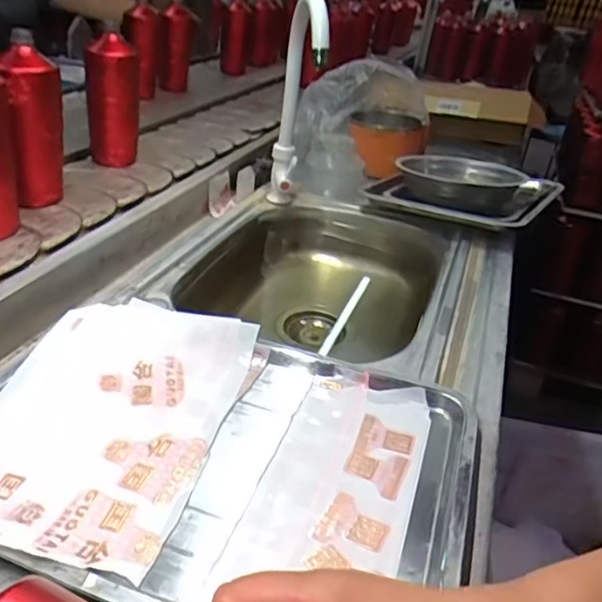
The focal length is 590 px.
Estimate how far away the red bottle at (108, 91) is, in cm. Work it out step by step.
Edges: (110, 31), (117, 168)
Actual span: about 20.8 cm
Apparent span = sqrt((117 - 110)^2 + (168 - 31)^2) = 137 px
Distance from the camera = focal length * actual span / apparent span = 590 * 20.8 / 137 = 89.6 cm
